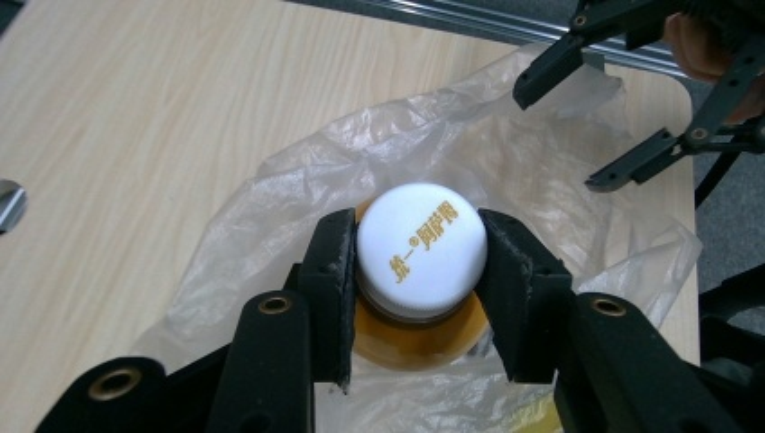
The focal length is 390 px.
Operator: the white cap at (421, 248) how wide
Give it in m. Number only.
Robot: 0.031
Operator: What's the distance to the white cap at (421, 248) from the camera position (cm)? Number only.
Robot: 9.2
